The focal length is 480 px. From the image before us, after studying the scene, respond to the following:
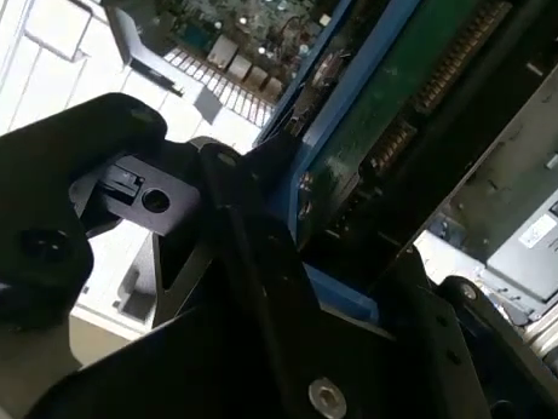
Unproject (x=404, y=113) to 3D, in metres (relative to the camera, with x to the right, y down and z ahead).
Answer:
(0.029, -0.022, 0.107)

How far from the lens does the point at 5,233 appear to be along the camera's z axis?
0.229 ft

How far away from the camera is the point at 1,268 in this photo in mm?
65

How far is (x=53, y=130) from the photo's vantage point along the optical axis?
3.66 inches

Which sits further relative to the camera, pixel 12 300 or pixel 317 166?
pixel 317 166

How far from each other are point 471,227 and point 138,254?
364 millimetres

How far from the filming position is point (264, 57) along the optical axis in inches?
16.80

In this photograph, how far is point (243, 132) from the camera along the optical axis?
0.31 metres

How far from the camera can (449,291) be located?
12.1 cm

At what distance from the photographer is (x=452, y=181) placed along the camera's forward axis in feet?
0.36

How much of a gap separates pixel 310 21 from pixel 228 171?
34.0 cm

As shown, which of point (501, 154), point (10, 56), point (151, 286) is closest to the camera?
point (501, 154)

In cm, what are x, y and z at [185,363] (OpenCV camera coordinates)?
(-1.4, 2.3, 7.2)

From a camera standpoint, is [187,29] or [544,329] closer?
[187,29]

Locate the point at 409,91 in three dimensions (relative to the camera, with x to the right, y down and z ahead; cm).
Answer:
(3.0, -2.7, 10.7)

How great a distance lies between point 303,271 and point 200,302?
0.073ft

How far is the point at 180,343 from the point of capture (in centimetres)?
7.5

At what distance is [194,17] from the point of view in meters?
0.41

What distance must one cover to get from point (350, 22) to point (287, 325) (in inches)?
4.98

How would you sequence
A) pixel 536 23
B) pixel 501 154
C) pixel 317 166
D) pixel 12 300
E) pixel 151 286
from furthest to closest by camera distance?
pixel 151 286 > pixel 501 154 > pixel 317 166 > pixel 536 23 > pixel 12 300

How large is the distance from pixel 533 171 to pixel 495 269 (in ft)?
0.27

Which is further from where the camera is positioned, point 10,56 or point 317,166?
point 10,56

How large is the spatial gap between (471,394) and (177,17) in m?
0.40
